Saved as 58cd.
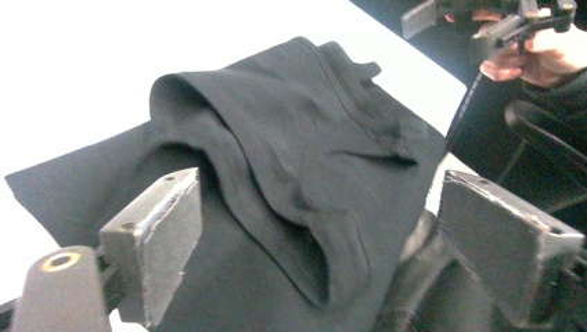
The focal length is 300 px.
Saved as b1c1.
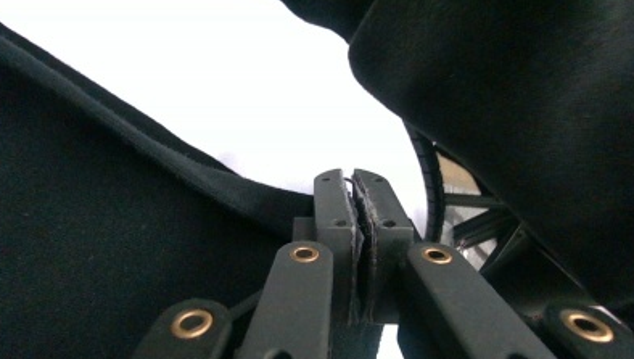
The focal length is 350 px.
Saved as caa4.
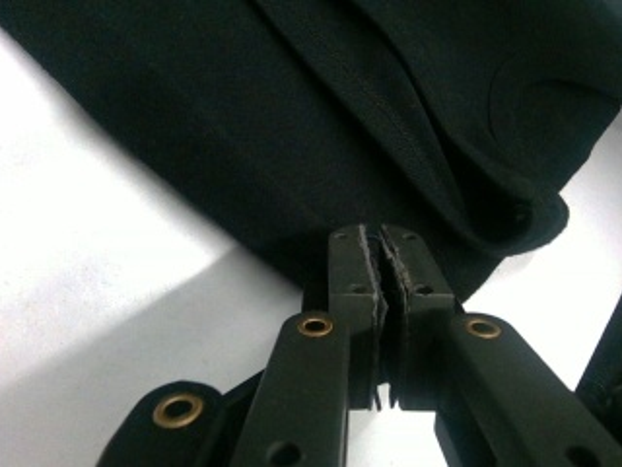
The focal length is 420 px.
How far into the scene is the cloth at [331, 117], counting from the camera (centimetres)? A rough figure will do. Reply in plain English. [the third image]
I'd estimate 14 centimetres.
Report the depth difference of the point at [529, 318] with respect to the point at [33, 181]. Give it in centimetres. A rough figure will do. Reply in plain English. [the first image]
Depth difference is -8 centimetres.
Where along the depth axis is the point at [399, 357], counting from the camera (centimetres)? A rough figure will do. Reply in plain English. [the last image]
About 8 centimetres.
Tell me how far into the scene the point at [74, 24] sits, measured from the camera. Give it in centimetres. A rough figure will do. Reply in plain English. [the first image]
Around 25 centimetres.
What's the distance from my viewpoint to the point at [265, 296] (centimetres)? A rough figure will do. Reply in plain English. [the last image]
Its depth is about 12 centimetres.
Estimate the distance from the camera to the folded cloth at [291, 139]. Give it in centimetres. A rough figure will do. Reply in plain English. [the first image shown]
Maybe 26 centimetres.
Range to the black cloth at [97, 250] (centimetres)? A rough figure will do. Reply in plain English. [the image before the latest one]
Maybe 11 centimetres.
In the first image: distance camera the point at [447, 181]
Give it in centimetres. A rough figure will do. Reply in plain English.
I'd estimate 9 centimetres.
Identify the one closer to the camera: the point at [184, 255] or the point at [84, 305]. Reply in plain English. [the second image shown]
Closer: the point at [84, 305]
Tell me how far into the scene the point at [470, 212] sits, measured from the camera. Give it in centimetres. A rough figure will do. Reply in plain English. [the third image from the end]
The depth is 8 centimetres.
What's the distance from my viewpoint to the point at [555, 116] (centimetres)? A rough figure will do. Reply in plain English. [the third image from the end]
Depth: 36 centimetres.
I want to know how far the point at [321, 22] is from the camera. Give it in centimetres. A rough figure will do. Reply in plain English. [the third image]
Estimated at 15 centimetres.
